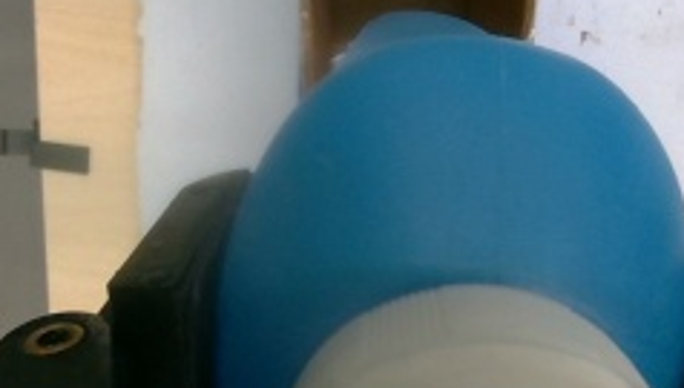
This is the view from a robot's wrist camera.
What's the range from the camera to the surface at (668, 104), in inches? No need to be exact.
17 in

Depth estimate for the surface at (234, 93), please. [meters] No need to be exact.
0.45 m

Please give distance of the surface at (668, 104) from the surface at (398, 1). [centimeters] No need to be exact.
20 cm

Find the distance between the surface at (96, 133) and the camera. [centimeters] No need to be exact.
47 cm

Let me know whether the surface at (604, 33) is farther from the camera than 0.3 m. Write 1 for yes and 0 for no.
1

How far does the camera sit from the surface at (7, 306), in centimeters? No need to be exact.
122 cm

